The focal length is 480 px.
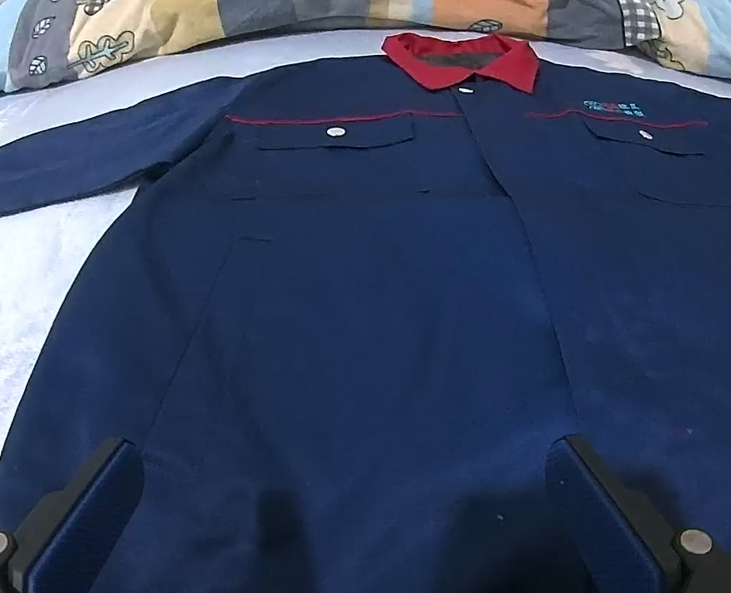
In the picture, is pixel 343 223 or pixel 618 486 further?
pixel 343 223

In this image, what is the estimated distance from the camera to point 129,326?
8.32 inches

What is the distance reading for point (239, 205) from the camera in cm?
28.2

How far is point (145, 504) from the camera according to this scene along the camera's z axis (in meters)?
0.155

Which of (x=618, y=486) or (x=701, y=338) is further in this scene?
(x=701, y=338)

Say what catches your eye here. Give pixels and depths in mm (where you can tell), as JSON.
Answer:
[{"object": "red collar", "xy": [461, 61]}, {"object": "large navy work jacket", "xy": [368, 276], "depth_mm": 235}]

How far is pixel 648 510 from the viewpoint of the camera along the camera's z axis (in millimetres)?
73

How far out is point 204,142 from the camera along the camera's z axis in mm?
352

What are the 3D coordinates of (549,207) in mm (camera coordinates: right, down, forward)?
(112, -54, 273)

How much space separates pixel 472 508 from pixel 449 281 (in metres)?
0.112

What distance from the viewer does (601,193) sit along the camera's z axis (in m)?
0.288

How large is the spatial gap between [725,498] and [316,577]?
167mm

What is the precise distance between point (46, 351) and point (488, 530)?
0.213m

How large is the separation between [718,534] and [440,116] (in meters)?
0.352

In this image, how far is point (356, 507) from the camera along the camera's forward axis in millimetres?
158

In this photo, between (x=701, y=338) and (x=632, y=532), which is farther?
(x=701, y=338)

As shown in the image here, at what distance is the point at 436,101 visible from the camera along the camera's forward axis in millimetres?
402

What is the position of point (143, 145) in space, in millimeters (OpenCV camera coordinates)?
(-192, -132, 370)
